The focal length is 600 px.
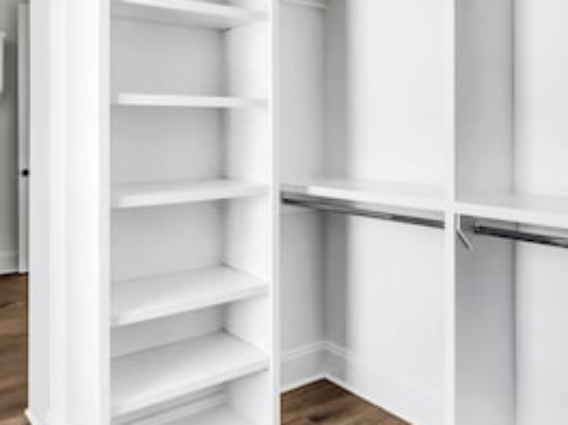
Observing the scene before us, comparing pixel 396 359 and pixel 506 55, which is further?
pixel 396 359

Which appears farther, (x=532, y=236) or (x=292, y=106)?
(x=292, y=106)

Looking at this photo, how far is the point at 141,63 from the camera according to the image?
2.16 m

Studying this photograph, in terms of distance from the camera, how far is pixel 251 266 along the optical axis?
234 cm

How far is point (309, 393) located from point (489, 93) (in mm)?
1551

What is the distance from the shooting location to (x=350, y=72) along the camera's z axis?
2.61 m

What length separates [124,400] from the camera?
1.97 metres

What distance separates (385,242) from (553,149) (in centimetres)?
84

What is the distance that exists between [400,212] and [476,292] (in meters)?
0.57

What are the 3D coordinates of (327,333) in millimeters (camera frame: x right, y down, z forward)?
(196, 545, 2950)

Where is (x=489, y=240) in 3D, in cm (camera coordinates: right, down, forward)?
(65, 7, 198)

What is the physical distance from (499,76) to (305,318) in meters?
1.44

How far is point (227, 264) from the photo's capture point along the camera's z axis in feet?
8.13

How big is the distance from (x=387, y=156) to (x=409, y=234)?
1.07 ft

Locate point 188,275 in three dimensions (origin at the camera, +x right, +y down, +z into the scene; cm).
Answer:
(-37, 23, 235)

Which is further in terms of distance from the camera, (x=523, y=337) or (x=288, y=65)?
(x=288, y=65)

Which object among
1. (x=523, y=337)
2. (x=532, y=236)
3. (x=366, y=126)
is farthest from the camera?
(x=366, y=126)

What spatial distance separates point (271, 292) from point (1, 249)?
11.0 feet

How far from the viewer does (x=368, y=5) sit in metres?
2.48

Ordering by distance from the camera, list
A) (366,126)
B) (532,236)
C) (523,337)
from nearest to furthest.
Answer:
(532,236) < (523,337) < (366,126)

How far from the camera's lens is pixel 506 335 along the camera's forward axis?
2.10 m

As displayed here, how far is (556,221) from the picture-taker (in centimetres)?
159

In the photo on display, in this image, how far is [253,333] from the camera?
2357mm
